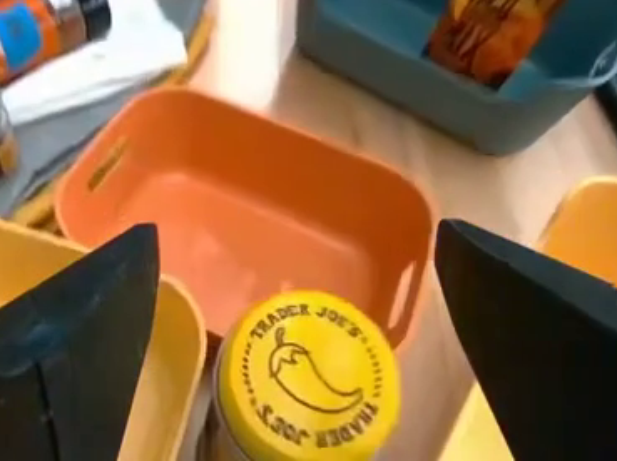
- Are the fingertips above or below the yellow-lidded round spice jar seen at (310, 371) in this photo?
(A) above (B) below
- A
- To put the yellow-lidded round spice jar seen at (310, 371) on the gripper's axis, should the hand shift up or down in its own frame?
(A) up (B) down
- B
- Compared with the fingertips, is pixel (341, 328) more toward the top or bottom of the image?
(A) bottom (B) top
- A
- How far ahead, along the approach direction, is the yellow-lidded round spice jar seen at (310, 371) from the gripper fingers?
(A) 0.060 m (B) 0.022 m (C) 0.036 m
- B
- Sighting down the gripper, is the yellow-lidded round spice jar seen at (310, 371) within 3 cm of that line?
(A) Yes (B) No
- B
